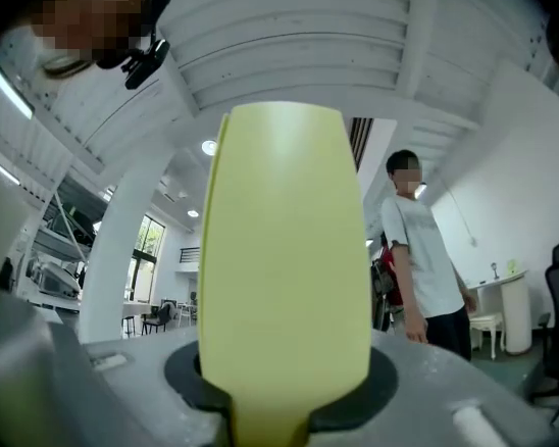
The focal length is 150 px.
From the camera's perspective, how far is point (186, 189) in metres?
6.850

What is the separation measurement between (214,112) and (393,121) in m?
1.740

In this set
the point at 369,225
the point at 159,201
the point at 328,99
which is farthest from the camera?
the point at 159,201

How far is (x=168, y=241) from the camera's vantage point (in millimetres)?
7073

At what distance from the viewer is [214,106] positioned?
1292 millimetres

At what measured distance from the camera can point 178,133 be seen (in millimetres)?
1313

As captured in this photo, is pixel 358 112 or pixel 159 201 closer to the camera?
pixel 358 112

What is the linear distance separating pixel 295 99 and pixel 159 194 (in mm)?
7472

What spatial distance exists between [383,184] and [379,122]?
0.849 metres

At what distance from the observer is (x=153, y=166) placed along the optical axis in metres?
1.168

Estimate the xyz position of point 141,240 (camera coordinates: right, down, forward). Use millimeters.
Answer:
(-6501, 637, 5848)

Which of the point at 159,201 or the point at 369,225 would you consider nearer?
the point at 369,225

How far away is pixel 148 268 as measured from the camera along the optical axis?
5.884m

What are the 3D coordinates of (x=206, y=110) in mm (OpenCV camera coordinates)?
(-713, -1122, 1287)

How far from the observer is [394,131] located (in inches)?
49.41

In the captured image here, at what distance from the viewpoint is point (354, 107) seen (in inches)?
44.16

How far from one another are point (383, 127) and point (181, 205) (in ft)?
28.652
